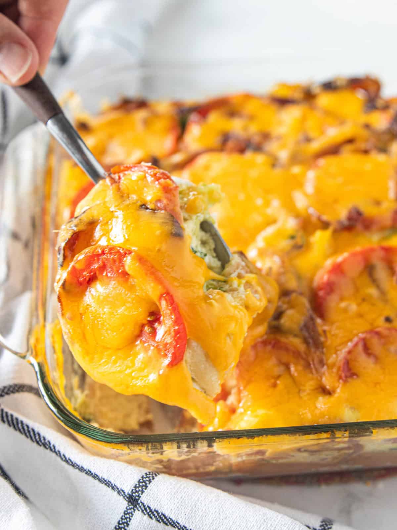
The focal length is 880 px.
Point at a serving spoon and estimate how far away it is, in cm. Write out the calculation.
Pixel: (80, 148)
Endpoints: (15, 86), (227, 261)
Size in the image = sqrt((227 - 15)^2 + (261 - 86)^2) = 275 px
Physical size: about 14.5 cm
Depth = focal length * physical size / size in the image = 880 * 14.5 / 275 = 46.4 cm
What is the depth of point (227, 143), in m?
0.59
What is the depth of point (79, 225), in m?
0.40
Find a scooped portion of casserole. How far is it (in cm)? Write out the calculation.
Pixel: (155, 291)
Endpoints: (108, 176), (206, 422)
Size in the image = sqrt((206 - 108)^2 + (422 - 176)^2) = 265 px
Physical size: about 11.9 cm
Depth = focal length * physical size / size in the image = 880 * 11.9 / 265 = 39.5 cm
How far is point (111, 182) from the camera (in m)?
0.41
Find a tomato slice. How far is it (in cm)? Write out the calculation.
Pixel: (155, 288)
Endpoints: (91, 247), (186, 348)
Size in the image = sqrt((186 - 91)^2 + (348 - 247)^2) = 139 px
Physical size: about 6.0 cm
Depth = focal length * physical size / size in the image = 880 * 6.0 / 139 = 38.0 cm
